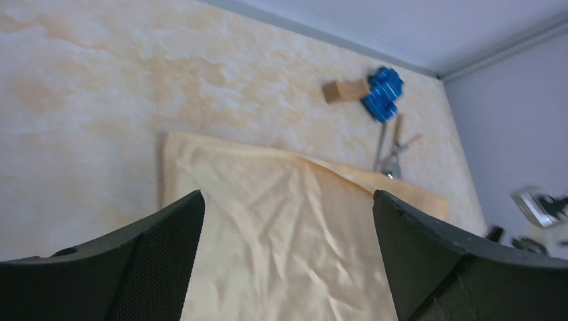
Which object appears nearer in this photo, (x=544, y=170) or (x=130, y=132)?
(x=130, y=132)

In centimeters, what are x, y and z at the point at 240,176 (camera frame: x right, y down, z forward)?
(-4.6, 1.6, 27.6)

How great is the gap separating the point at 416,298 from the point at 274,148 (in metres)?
0.230

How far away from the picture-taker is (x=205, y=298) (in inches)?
8.95

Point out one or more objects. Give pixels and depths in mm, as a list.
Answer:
- silver utensils [394, 155]: 472 mm
- cloth [282, 221]: 294 mm

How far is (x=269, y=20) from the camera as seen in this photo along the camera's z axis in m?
0.361

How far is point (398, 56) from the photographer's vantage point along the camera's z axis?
58.6 cm

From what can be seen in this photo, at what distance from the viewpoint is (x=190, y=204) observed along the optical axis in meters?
0.126

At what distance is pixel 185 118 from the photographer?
25.4 cm

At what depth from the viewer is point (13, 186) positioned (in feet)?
0.565

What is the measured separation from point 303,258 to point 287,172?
92 mm

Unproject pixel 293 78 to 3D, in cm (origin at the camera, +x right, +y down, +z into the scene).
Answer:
(0.5, -10.2, 36.0)

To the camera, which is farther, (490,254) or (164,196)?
(164,196)

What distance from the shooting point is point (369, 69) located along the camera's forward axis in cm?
49.1

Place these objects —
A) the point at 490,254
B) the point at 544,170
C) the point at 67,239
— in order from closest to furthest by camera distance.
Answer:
the point at 490,254 < the point at 67,239 < the point at 544,170

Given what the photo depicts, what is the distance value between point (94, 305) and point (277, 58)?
328 mm

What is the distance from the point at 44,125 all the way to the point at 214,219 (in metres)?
0.136

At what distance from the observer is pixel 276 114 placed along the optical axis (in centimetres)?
32.5
